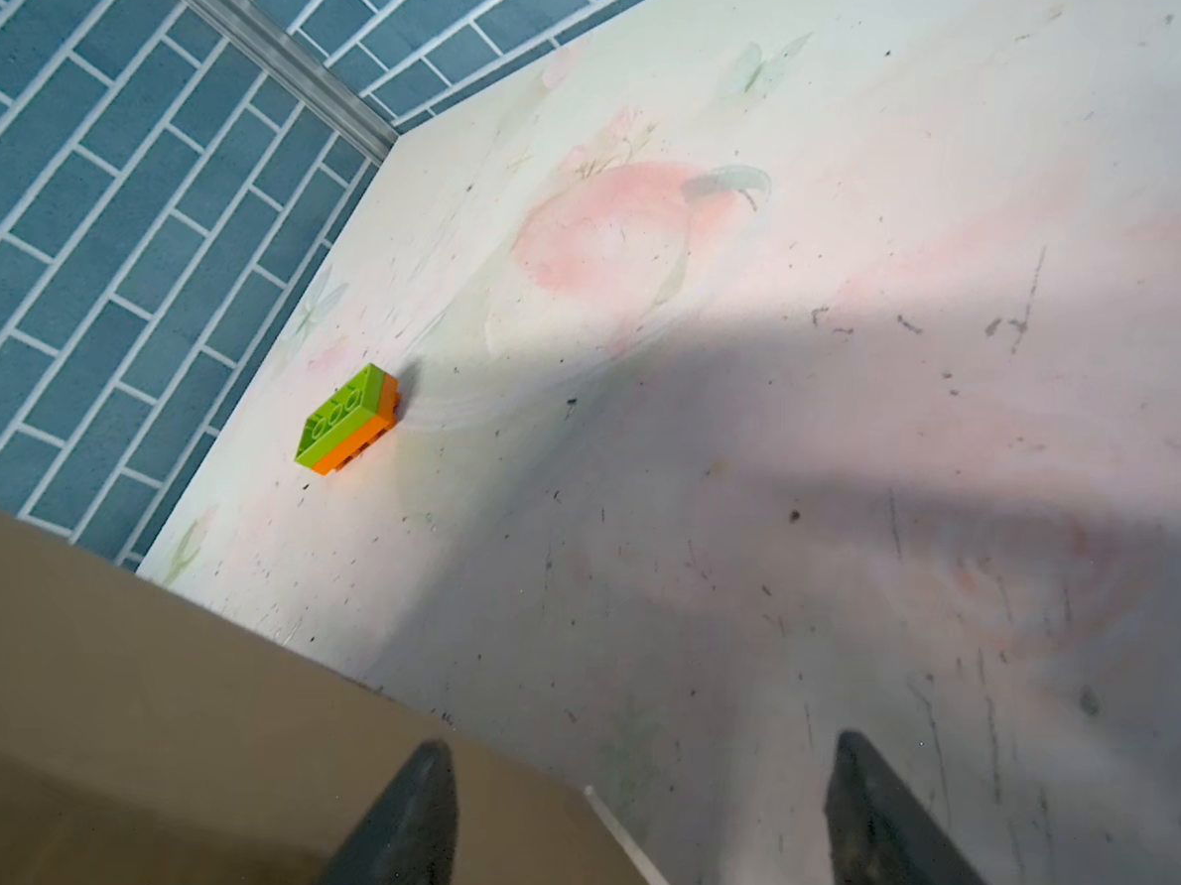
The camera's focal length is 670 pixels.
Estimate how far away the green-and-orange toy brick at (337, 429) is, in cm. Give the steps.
True span ≈ 7.4 cm
Opposite edges: (298, 462), (397, 381)
Span in pixels = √((397 - 298)² + (462 - 381)²) = 128 px
Depth = focal length × true span / span in pixels = 670 × 7.4 / 128 = 38.7 cm
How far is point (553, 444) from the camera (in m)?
0.273
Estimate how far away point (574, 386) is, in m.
0.284
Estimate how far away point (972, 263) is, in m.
0.187
